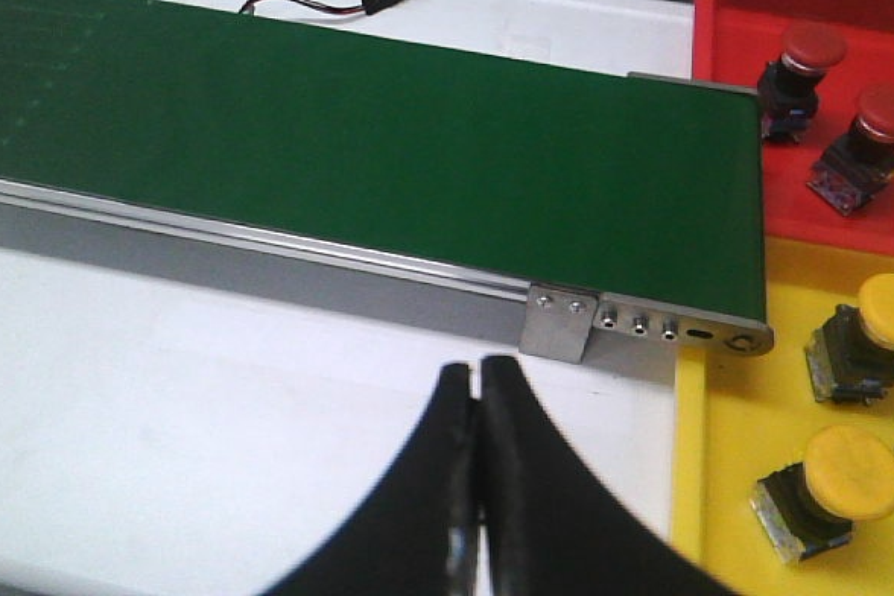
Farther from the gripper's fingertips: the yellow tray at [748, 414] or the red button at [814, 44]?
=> red button
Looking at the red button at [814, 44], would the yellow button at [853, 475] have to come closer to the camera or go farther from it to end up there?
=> farther
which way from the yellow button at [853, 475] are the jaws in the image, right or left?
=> left
